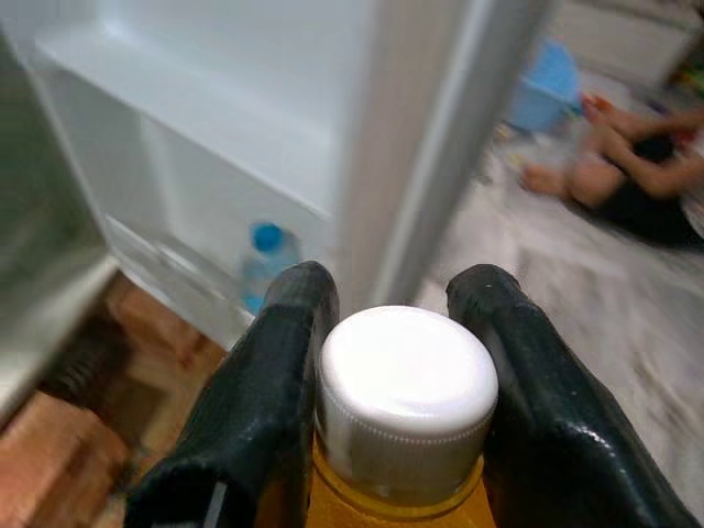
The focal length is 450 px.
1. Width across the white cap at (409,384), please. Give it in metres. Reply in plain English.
From the image, the width of the white cap at (409,384) is estimated at 0.026 m.
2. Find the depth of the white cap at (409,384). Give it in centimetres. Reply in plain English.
The white cap at (409,384) lies at roughly 6.6 cm from the camera.
